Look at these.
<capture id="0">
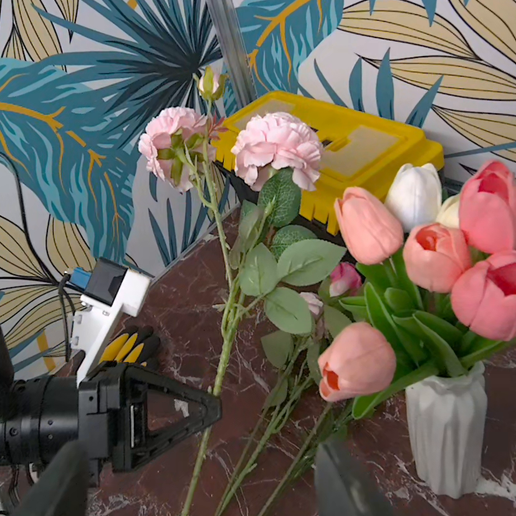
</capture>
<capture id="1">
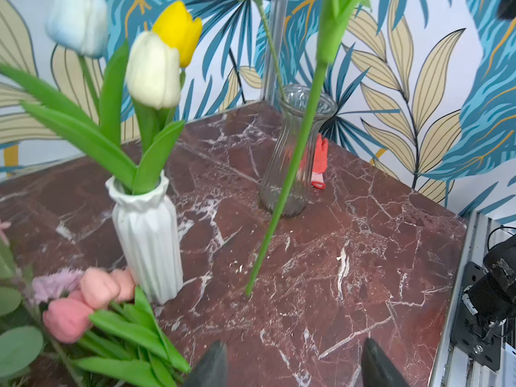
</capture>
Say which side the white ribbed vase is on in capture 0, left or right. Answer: Right.
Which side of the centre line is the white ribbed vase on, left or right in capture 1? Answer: Left.
